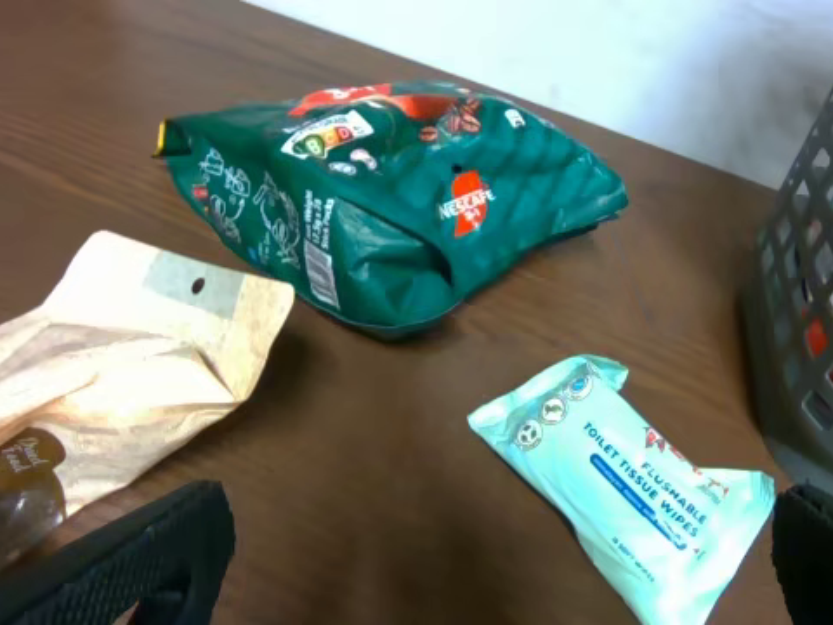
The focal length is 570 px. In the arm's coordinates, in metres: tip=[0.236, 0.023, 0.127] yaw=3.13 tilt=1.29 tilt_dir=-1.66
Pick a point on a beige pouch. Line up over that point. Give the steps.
Beige pouch: pixel (92, 382)
Going straight down, the gripper lands: below the picture
Offset right in the picture ≈ -0.120 m
Offset up in the picture ≈ 0.078 m
Picture right, in the arm's axes = (cos(yaw), sin(yaw)) = (cos(3.13), sin(3.13)) = (-1.000, 0.012)
Picture up, in the arm's axes = (-sin(yaw), cos(yaw)) = (-0.012, -1.000)
Move = offset right * picture right + offset up * picture up = -0.120 * (-1.000, 0.012) + 0.078 * (-0.012, -1.000) = (0.119, -0.079) m
New position = tip + move = (0.236, 0.023) + (0.119, -0.079) = (0.355, -0.056) m
Length of the move = sqrt(0.119^2 + (-0.079)^2) = 0.143 m
Lined up before the move (within 0.02 m)? 0.143 >= 0.02, so no
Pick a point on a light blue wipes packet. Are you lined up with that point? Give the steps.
Light blue wipes packet: pixel (667, 518)
Going straight down, the gripper lands: below the picture
Offset right in the picture ≈ 0.094 m
Offset up in the picture ≈ 0.060 m
Picture right, in the arm's axes = (cos(yaw), sin(yaw)) = (cos(3.13), sin(3.13)) = (-1.000, 0.012)
Picture up, in the arm's axes = (-sin(yaw), cos(yaw)) = (-0.012, -1.000)
Move = offset right * picture right + offset up * picture up = 0.094 * (-1.000, 0.012) + 0.060 * (-0.012, -1.000) = (-0.095, -0.059) m
New position = tip + move = (0.236, 0.023) + (-0.095, -0.059) = (0.141, -0.036) m
Length of the move = sqrt((-0.095)^2 + (-0.059)^2) = 0.112 m
Lined up (within 0.02 m)? 0.112 >= 0.02, so no
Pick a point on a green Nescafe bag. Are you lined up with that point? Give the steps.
Green Nescafe bag: pixel (382, 190)
Going straight down, the gripper lands: below the picture
Offset right in the picture ≈ -0.042 m
Offset up in the picture ≈ 0.198 m
Picture right, in the arm's axes = (cos(yaw), sin(yaw)) = (cos(3.13), sin(3.13)) = (-1.000, 0.012)
Picture up, in the arm's axes = (-sin(yaw), cos(yaw)) = (-0.012, -1.000)
Move = offset right * picture right + offset up * picture up = -0.042 * (-1.000, 0.012) + 0.198 * (-0.012, -1.000) = (0.040, -0.199) m
New position = tip + move = (0.236, 0.023) + (0.040, -0.199) = (0.276, -0.176) m
Length of the move = sqrt(0.040^2 + (-0.199)^2) = 0.203 m
Lined up (within 0.02 m)? 0.203 >= 0.02, so no
